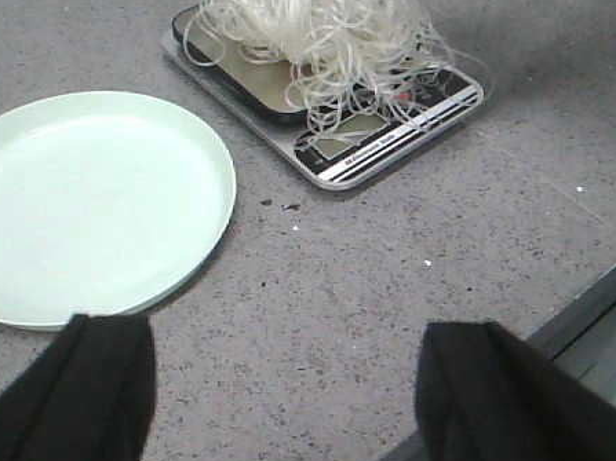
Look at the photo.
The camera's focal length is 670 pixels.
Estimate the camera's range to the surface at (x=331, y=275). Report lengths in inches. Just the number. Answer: 15.2
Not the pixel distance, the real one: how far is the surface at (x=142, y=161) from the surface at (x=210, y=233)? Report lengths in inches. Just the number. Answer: 3.1
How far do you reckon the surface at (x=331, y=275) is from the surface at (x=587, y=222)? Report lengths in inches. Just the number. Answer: 6.4
